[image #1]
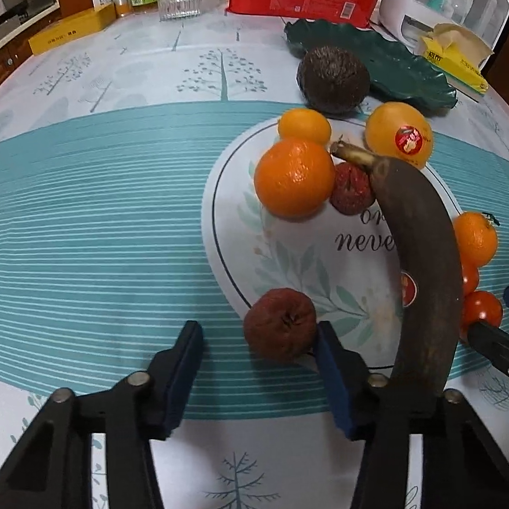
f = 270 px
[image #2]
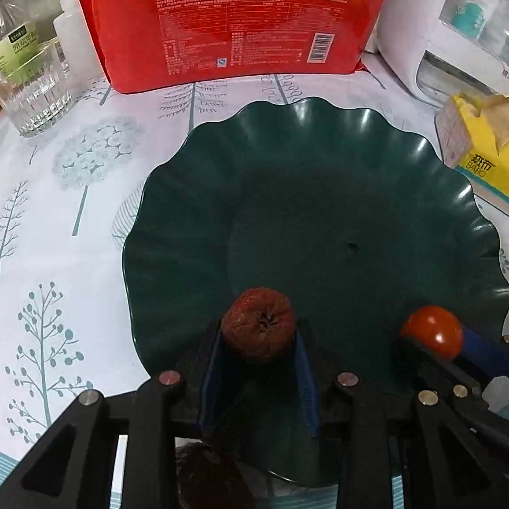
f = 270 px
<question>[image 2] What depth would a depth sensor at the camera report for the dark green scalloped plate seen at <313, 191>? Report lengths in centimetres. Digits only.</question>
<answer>17</answer>
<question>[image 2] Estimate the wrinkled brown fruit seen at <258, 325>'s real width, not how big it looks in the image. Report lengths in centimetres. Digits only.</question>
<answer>3</answer>
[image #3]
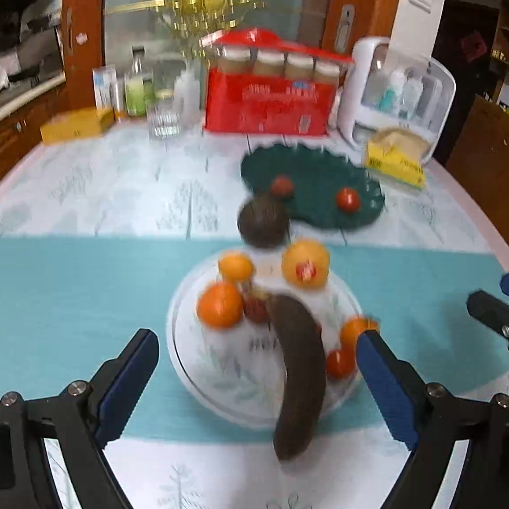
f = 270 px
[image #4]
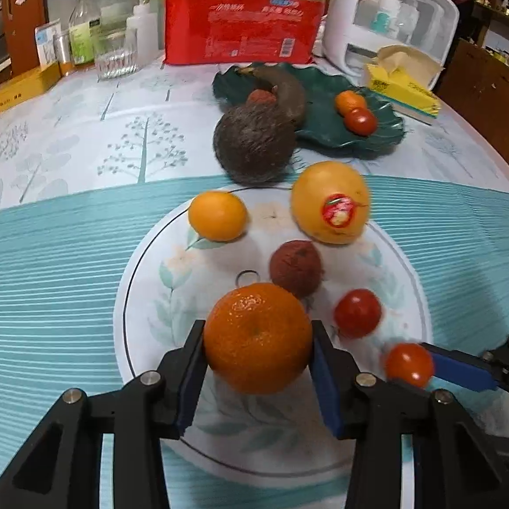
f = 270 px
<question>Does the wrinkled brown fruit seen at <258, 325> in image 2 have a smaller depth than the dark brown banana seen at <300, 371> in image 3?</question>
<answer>Yes</answer>
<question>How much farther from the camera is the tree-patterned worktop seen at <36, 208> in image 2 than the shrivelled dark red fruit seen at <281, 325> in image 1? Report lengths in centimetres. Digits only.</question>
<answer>6</answer>
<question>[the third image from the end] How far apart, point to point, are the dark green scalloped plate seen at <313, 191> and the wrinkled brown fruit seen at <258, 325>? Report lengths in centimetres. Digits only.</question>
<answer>10</answer>
